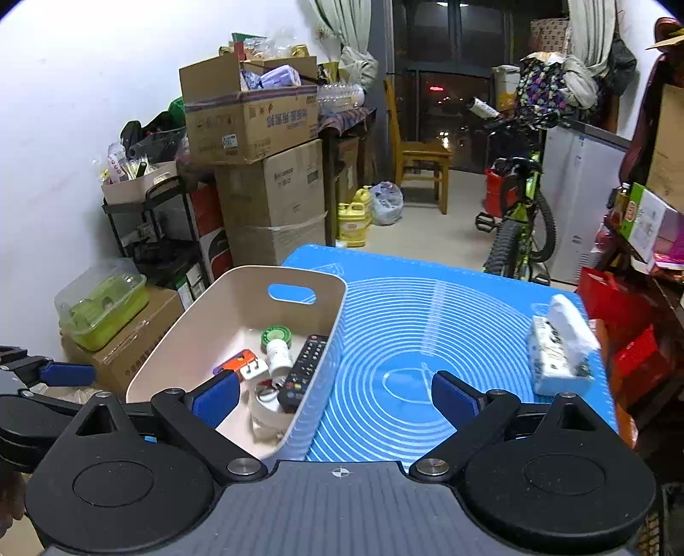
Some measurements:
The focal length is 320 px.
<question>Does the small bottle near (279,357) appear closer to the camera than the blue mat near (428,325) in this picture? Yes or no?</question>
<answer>Yes</answer>
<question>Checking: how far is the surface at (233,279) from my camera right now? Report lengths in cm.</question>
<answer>47.6</answer>
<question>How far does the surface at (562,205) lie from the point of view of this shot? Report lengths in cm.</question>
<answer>125.9</answer>
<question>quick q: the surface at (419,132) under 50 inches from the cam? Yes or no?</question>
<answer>No</answer>
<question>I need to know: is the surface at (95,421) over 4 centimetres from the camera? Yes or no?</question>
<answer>Yes</answer>
